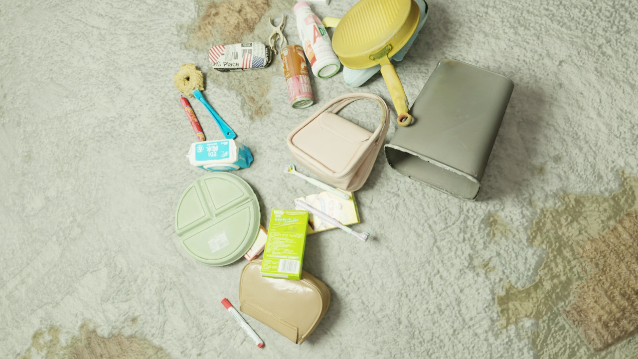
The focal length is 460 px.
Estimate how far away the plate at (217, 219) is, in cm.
109.9
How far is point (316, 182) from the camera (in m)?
1.038
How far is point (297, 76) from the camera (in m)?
1.074
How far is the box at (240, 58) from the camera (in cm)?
114.8
